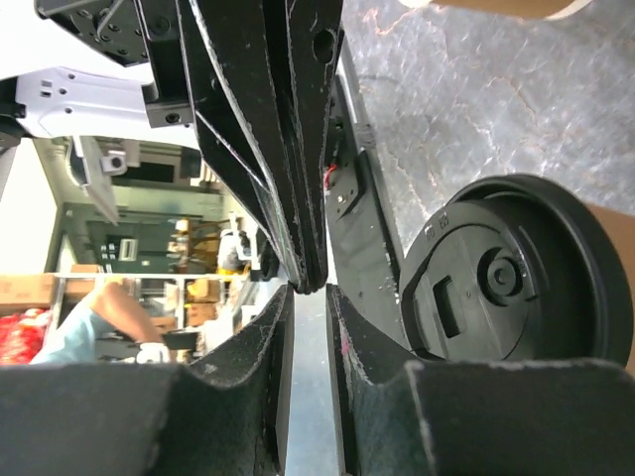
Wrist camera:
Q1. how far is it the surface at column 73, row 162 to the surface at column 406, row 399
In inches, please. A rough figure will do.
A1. My estimate is 32 in.

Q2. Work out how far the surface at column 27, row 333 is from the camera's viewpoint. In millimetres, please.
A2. I'd say 2982 mm.

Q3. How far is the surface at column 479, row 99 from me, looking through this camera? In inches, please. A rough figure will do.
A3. The surface at column 479, row 99 sits about 11 in away.

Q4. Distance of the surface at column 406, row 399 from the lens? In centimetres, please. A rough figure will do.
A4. I'd say 4 cm.

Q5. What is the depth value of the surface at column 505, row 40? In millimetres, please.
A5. About 258 mm from the camera.

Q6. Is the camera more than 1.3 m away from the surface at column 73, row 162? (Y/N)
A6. N.

